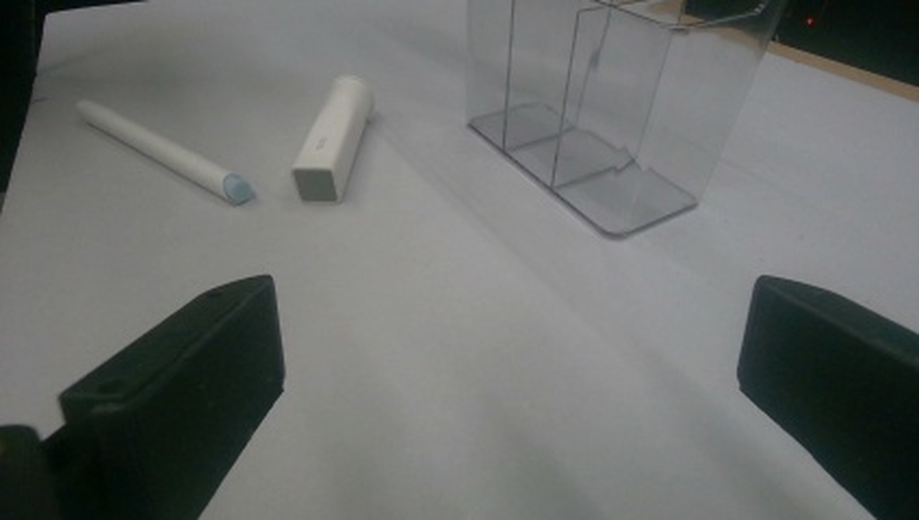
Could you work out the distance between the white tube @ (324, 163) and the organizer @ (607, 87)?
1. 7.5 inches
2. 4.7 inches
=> 2
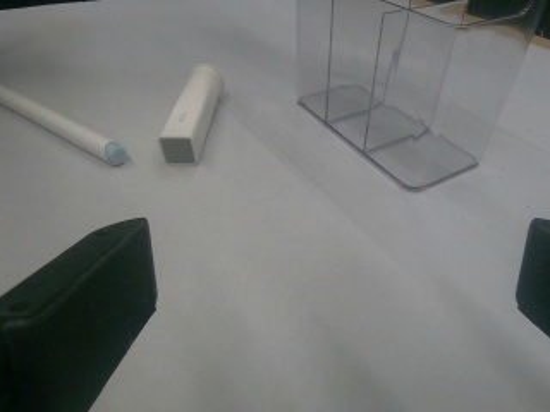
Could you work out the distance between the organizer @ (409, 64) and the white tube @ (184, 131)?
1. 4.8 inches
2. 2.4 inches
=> 1
